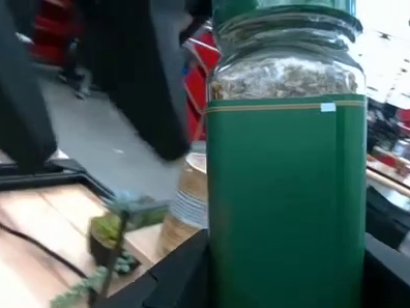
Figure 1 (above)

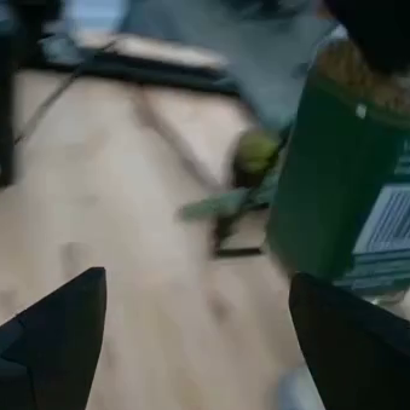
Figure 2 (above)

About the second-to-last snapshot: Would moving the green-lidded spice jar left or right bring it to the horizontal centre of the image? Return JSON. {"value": "left"}
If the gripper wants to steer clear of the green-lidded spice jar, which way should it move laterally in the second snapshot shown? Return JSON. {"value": "left"}
